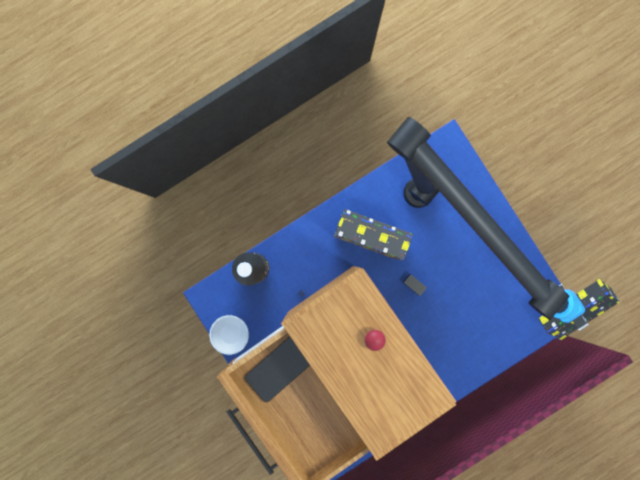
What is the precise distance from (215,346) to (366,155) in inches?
39.00

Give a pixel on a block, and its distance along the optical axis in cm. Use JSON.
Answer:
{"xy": [414, 284], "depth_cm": 228.5}

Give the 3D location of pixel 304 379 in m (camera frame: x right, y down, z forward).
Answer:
(-0.034, 0.302, 2.030)

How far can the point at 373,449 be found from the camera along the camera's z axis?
1.892 metres

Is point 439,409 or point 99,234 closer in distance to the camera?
point 439,409

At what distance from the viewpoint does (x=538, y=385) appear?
2.382 m

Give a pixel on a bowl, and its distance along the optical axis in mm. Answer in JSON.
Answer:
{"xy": [229, 334], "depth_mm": 2317}

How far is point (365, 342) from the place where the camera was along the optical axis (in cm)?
186.7

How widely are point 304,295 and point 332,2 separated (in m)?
1.151

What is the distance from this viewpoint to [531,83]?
302.4 centimetres

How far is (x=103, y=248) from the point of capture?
3.015 metres

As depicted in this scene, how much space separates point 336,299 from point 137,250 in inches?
50.40

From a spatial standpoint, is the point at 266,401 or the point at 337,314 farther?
the point at 266,401

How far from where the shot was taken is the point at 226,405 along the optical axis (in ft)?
9.859

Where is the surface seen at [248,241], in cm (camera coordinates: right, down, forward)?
(-23.0, 0.5, 301.5)

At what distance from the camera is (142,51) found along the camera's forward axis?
9.931 feet

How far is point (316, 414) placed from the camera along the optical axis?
6.656ft

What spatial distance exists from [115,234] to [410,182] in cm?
114.5

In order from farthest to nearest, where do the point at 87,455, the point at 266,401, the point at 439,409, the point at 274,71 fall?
the point at 87,455, the point at 274,71, the point at 266,401, the point at 439,409
